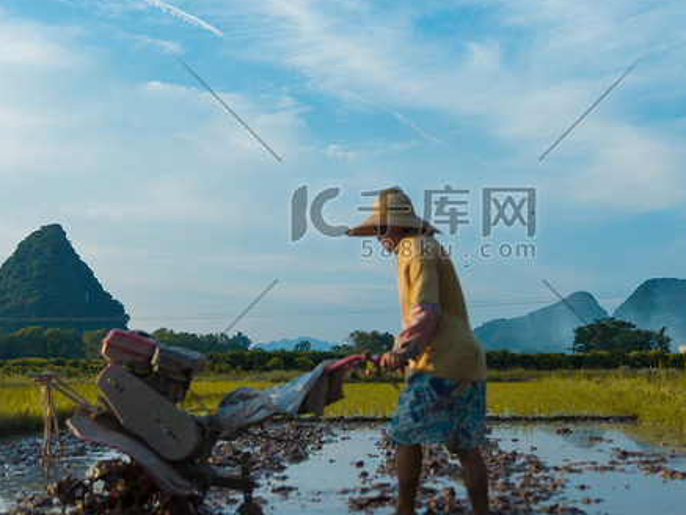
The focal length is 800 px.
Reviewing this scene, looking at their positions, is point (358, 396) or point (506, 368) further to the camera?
point (506, 368)

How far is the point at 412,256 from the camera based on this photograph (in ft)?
15.7

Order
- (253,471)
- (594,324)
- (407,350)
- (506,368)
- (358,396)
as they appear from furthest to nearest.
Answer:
(594,324), (506,368), (358,396), (253,471), (407,350)

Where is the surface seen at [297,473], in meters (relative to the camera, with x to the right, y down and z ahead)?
(-0.40, 1.97, 7.47)

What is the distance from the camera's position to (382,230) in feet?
16.4

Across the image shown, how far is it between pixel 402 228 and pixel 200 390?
14.8 metres

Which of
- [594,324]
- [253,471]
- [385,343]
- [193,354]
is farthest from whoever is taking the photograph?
[594,324]

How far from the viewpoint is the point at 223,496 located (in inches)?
257

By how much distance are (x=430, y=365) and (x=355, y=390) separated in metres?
14.2

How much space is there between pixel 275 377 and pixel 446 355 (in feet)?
69.9

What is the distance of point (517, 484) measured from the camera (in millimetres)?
6380

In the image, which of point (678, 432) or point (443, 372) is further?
point (678, 432)

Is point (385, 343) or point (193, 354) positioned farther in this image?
point (385, 343)

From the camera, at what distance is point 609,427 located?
439 inches

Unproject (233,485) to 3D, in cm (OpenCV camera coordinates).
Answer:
(-69, 145, 525)

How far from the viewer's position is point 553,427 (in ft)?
37.0

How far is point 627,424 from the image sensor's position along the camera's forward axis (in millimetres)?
11642

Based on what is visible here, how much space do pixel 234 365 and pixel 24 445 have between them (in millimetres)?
20474

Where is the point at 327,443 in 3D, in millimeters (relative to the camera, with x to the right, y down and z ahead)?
(-174, 2256, 9882)

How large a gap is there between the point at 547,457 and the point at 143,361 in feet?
15.0

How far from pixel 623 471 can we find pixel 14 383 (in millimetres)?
18609

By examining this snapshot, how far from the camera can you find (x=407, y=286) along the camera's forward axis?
4.87 m

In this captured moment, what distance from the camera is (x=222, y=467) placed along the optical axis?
8.10 meters
